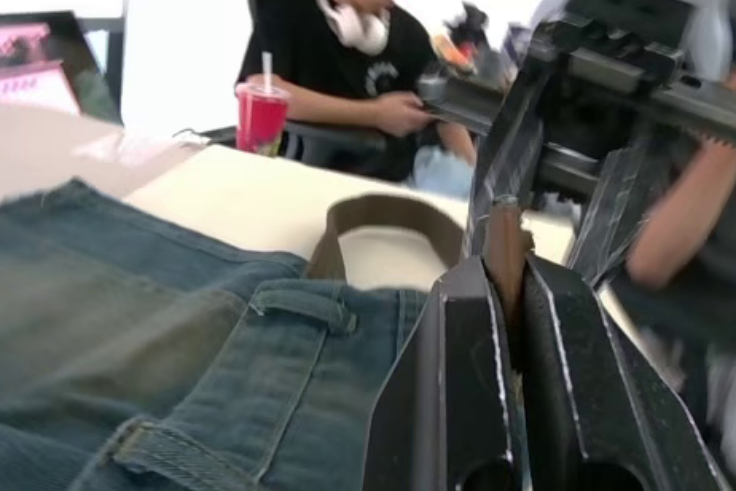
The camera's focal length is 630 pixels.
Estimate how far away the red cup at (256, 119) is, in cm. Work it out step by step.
Actual span: about 7.3 cm
Endpoints: (240, 117), (284, 123)
Span in the image = sqrt((284 - 240)^2 + (123 - 117)^2) = 44 px
Depth = focal length * actual span / span in the image = 630 * 7.3 / 44 = 104.5 cm
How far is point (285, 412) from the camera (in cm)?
26.7
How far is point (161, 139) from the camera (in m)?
0.651
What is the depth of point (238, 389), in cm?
27.5
